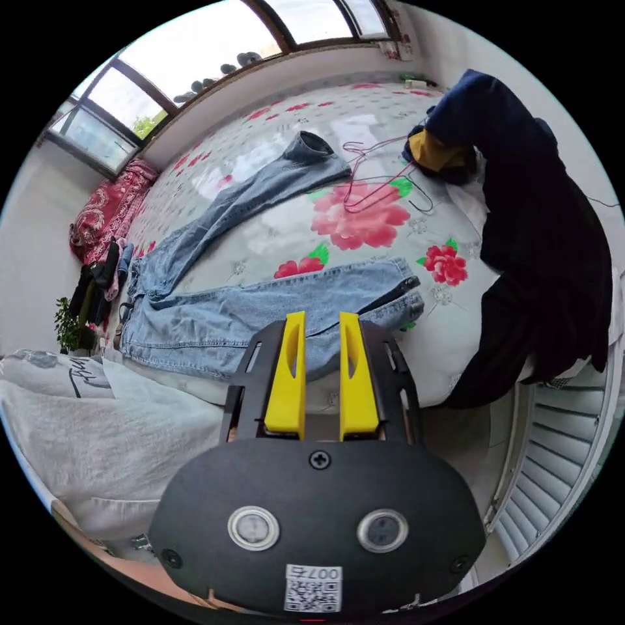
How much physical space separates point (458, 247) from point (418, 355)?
19.0 centimetres

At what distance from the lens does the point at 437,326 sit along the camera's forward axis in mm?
221

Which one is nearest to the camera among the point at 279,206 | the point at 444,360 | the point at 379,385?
the point at 379,385

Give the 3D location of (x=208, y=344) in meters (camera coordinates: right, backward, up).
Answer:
(-0.203, -0.314, -0.046)

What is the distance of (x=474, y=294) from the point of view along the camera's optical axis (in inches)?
8.25

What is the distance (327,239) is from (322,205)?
90 mm

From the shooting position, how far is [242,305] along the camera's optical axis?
310 mm

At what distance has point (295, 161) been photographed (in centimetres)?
37.4

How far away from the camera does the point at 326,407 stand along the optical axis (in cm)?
25.0

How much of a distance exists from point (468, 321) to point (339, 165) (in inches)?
16.05

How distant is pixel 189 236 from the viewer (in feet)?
1.307

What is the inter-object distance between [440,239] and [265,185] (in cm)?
39.5

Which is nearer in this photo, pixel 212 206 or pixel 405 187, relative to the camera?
pixel 405 187

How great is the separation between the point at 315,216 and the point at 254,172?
33.0cm

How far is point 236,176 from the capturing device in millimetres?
464

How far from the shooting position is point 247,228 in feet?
1.222

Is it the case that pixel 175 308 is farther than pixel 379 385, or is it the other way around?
pixel 175 308

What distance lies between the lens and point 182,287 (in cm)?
40.1

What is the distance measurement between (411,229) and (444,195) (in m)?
0.125

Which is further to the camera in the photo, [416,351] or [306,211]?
[306,211]

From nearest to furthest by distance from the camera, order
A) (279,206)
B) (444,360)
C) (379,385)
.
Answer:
(379,385) < (444,360) < (279,206)

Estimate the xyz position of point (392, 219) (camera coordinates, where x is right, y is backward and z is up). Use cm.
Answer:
(13.8, -27.4, 17.6)

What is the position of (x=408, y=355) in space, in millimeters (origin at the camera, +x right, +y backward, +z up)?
(128, -226, -48)
